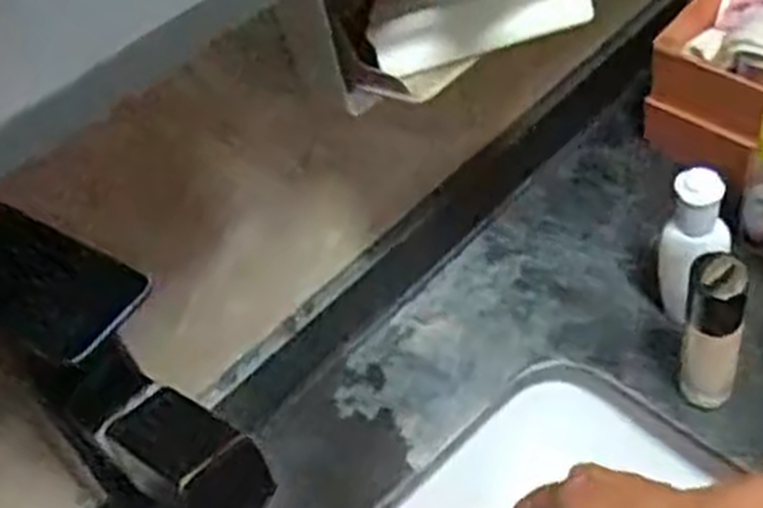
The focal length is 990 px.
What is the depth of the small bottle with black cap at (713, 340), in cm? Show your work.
Endpoints: (723, 252), (703, 408)
Real size ≈ 9.2 cm
Size in pixels = sqrt((723 - 703)^2 + (408 - 252)^2) = 157 px
Distance from the camera = focal length * real size / size in pixels = 990 * 9.2 / 157 = 58.0 cm
